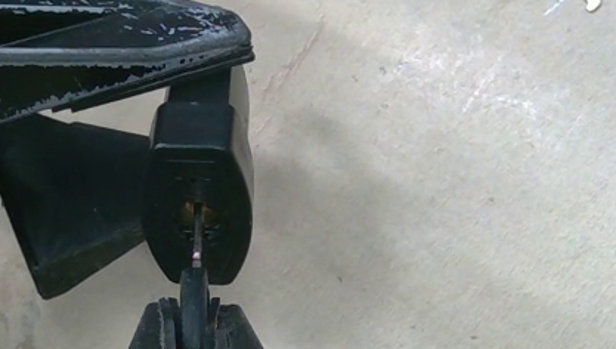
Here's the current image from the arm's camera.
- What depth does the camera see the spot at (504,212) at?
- 0.234 meters
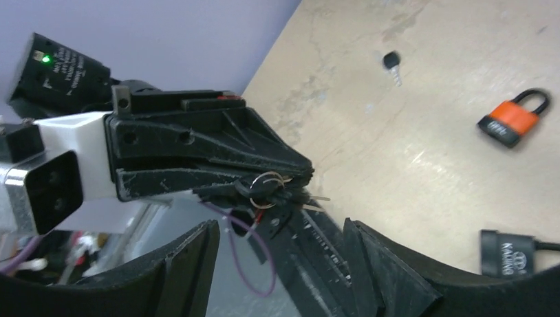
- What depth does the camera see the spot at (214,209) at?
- 0.700 meters
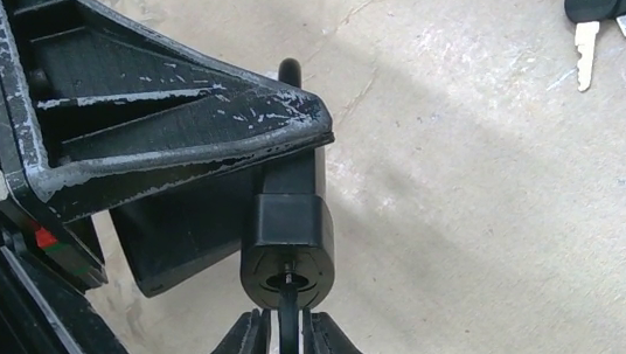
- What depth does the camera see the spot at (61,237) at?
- 0.138 meters
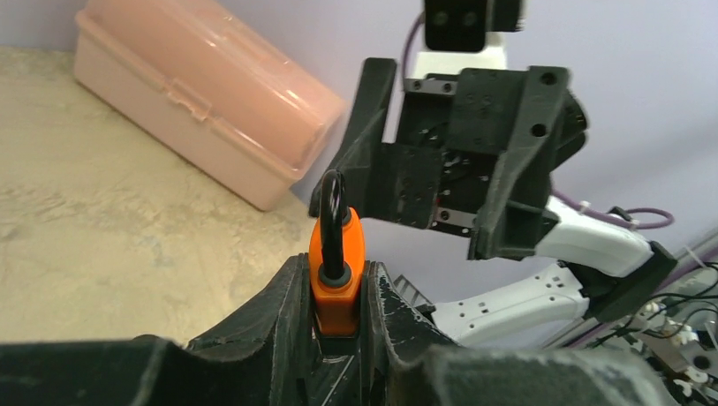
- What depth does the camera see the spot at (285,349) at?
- 0.084 meters
